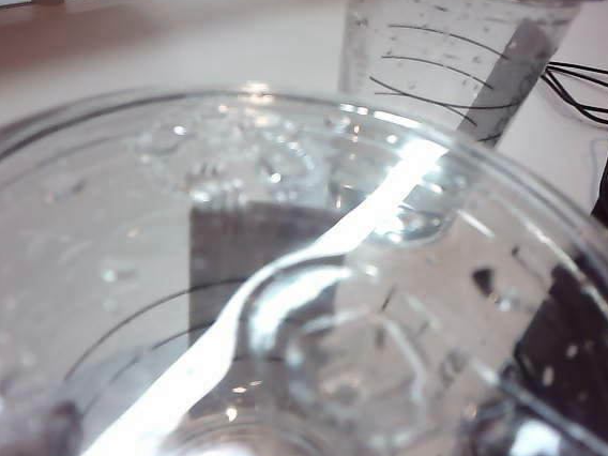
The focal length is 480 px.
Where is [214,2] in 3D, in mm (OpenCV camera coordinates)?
(-81, -205, 445)

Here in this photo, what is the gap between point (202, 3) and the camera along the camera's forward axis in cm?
43.8

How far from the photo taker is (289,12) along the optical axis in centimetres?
45.9

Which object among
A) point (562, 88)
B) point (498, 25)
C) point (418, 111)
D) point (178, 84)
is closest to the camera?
point (498, 25)

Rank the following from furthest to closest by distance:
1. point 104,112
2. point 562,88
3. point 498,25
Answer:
point 562,88
point 104,112
point 498,25

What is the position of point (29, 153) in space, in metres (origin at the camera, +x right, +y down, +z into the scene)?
(-0.136, -0.037, 0.246)

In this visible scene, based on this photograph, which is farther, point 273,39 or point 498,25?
point 273,39

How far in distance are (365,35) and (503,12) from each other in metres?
0.05

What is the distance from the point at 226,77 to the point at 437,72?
0.632ft

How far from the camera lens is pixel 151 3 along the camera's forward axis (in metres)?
0.42

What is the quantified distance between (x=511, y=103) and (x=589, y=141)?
0.642 feet

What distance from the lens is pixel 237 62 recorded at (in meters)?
0.36

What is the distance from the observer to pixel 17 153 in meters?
0.24

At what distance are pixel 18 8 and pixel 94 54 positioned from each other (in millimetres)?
98

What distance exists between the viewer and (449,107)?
0.19m

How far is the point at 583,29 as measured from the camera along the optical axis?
1.833 feet

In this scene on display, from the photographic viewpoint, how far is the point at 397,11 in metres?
0.17

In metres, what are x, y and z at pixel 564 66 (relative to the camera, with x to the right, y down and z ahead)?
(0.247, -0.153, 0.457)

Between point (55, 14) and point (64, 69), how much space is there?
0.10 m

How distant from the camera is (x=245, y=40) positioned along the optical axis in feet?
1.28

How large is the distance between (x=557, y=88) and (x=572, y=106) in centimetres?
2.1

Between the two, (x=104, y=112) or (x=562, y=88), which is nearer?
(x=104, y=112)

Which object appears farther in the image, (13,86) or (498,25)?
(13,86)
